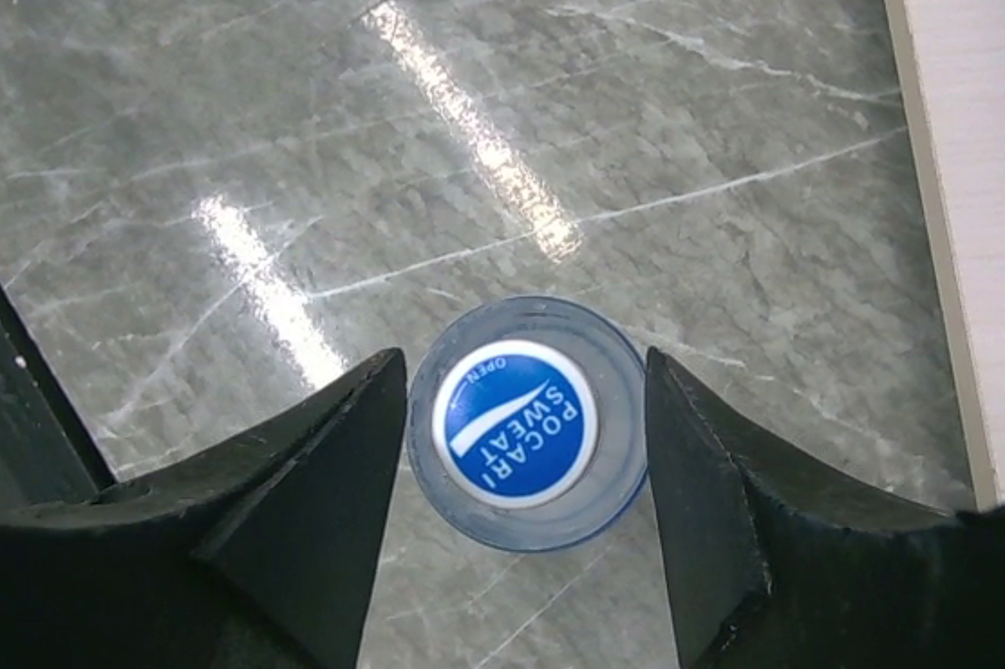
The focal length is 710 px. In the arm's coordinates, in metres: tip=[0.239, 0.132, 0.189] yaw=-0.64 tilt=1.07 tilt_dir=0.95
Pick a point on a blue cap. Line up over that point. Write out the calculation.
Blue cap: pixel (516, 409)
Going straight down, the gripper lands at: (521, 366)
Gap right in the picture ≈ 0.001 m
Gap up in the picture ≈ -0.009 m
Picture right, in the arm's axes = (cos(yaw), sin(yaw)) = (cos(-0.64), sin(-0.64)) = (0.802, -0.597)
Picture up, in the arm's axes = (-sin(yaw), cos(yaw)) = (0.597, 0.802)
Move = gap right · picture right + gap up · picture up = 0.001 · (0.802, -0.597) + (-0.009) · (0.597, 0.802) = (-0.005, -0.008) m
Target = tip + move = (0.239, 0.132) + (-0.005, -0.008) = (0.234, 0.124) m
Distance to move = √((-0.005)² + (-0.008)²) = 0.009 m
Lined up before the move (within 0.02 m)? 0.009 < 0.02, so yes
